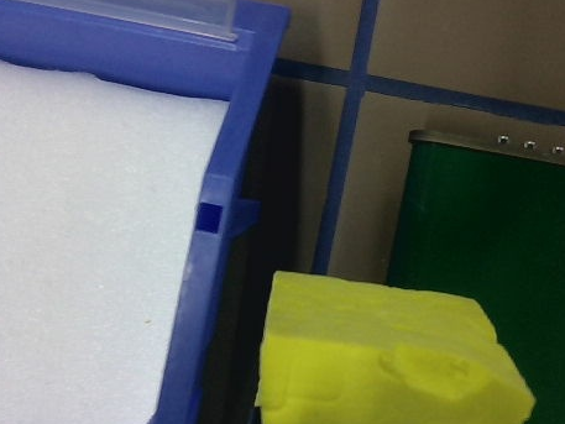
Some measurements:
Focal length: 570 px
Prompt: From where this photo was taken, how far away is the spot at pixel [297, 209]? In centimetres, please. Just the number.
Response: 34.6

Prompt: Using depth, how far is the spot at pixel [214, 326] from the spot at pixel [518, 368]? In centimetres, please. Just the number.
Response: 17.5

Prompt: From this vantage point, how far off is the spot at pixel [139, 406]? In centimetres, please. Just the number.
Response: 32.2

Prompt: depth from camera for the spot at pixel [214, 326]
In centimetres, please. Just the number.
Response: 34.9

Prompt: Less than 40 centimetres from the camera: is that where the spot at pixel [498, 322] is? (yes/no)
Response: yes

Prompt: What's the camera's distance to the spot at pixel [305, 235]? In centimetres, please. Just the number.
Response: 34.6

